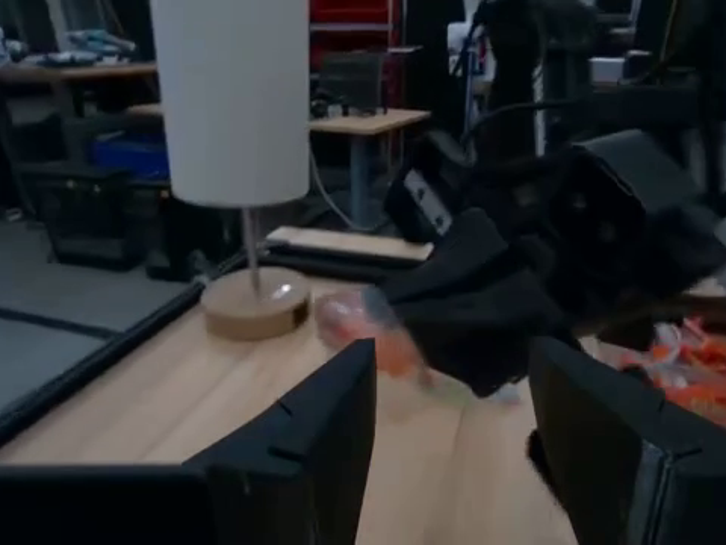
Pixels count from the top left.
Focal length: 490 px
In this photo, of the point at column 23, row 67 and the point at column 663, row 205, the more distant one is the point at column 23, row 67.
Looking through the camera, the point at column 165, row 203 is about 2.50 m away.
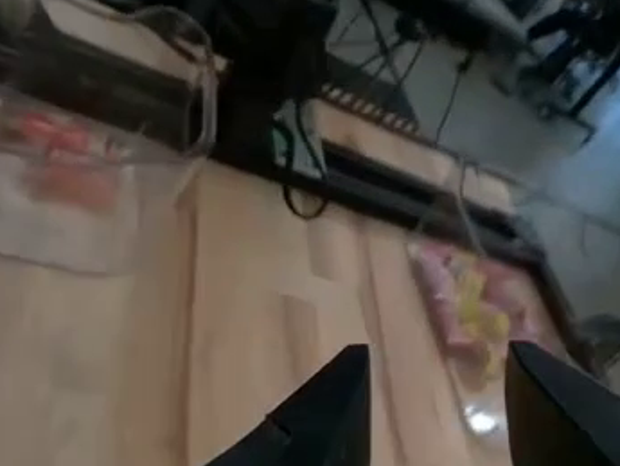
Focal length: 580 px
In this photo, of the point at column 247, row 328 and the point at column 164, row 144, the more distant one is the point at column 164, row 144.
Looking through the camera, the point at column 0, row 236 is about 0.35 m away.
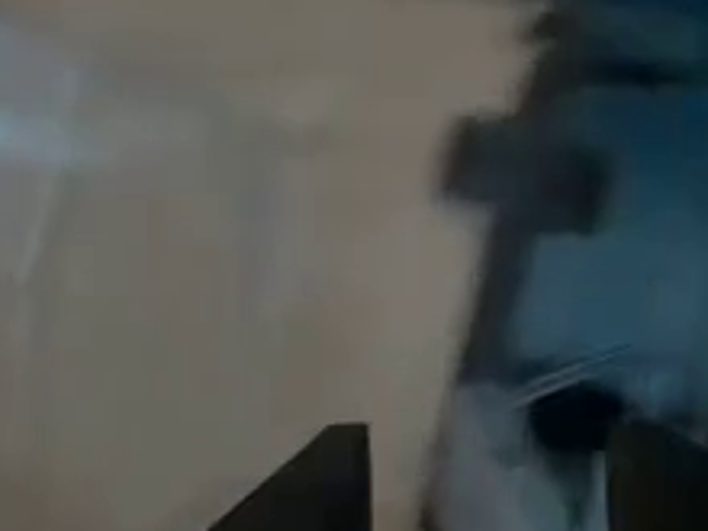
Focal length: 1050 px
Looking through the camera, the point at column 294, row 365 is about 0.24 m away.
